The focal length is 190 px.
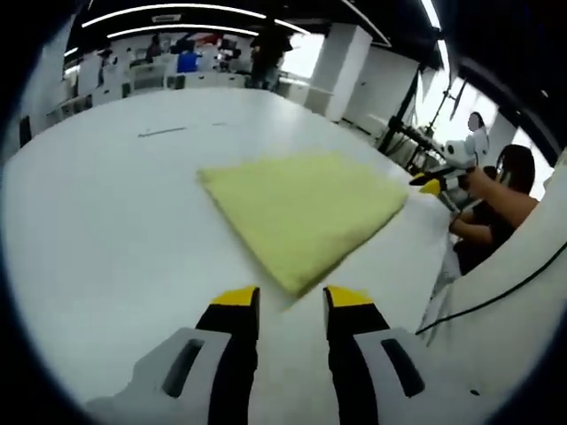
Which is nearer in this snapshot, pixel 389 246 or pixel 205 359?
pixel 205 359

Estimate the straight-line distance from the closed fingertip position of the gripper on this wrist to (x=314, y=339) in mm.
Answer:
70

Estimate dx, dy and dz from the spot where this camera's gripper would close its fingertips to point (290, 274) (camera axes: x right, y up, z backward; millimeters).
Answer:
(1, -16, -59)

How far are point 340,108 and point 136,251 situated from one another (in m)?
4.753

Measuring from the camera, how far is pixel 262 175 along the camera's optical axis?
11.54 inches

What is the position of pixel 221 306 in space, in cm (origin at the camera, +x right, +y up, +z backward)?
(-3.5, -4.9, -8.1)

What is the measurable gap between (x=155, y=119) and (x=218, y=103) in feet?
0.876

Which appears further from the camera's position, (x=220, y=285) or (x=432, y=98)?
(x=432, y=98)

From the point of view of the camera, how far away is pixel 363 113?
4177 millimetres

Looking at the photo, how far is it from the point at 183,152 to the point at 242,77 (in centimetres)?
233.9

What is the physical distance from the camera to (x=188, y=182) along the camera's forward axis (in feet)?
0.776

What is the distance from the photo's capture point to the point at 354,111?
4.319m

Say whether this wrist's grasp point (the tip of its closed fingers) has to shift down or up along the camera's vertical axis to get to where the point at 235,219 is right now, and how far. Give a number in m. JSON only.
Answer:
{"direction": "up", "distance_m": 0.039}

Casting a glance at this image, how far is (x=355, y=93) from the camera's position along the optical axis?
4.101m

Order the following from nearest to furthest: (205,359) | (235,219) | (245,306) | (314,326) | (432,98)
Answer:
(205,359)
(245,306)
(314,326)
(235,219)
(432,98)

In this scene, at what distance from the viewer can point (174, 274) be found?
0.143 meters

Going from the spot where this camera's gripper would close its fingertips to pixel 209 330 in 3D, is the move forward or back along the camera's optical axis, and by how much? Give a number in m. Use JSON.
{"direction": "back", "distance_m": 0.062}

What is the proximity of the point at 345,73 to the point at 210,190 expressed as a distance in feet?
14.693

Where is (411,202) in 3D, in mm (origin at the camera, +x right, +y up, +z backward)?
(299, 17, -401)

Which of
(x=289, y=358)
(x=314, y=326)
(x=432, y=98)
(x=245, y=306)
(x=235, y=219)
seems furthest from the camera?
(x=432, y=98)

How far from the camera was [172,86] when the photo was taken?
1.487 metres

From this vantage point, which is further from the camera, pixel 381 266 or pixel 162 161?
pixel 162 161

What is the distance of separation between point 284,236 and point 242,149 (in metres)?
0.216

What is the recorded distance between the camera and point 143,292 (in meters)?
0.117

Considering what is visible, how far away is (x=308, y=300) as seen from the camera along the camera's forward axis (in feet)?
0.545

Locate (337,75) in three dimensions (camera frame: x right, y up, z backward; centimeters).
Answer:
(101.7, 291.4, -327.5)

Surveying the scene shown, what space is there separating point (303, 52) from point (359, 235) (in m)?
5.817
